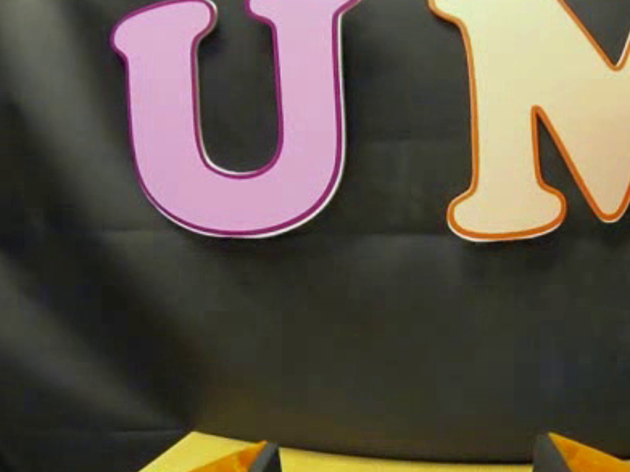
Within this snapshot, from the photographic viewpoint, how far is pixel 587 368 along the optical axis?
45.2cm

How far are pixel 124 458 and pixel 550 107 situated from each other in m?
0.740

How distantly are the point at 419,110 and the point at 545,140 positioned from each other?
0.124 meters

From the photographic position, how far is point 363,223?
0.496 m

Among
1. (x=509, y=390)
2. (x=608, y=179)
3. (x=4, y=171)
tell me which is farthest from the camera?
(x=4, y=171)

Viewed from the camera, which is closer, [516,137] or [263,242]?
[516,137]

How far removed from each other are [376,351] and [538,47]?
38.5 cm

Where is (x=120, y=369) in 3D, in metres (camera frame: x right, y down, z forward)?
(-0.270, 0.201, 0.642)

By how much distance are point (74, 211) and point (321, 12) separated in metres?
0.405

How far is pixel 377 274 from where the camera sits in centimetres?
50.1

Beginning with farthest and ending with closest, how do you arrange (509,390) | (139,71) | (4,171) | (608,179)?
(4,171)
(139,71)
(509,390)
(608,179)

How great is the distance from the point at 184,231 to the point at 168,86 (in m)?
0.184

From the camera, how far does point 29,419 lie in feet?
2.187

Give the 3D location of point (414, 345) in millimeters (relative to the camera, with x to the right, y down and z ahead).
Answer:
(99, 127, 506)

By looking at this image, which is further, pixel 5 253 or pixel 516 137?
pixel 5 253

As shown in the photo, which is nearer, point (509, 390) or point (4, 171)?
point (509, 390)

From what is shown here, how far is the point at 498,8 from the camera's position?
1.422 ft

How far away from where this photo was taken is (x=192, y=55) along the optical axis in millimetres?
529

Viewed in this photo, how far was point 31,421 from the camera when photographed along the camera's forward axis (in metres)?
0.667

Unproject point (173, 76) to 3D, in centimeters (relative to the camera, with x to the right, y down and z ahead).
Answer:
(-16.5, -19.9, 53.8)

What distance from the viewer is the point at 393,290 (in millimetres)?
499

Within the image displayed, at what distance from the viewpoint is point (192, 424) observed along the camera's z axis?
64.5 cm

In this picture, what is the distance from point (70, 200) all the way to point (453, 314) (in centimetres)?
49.0
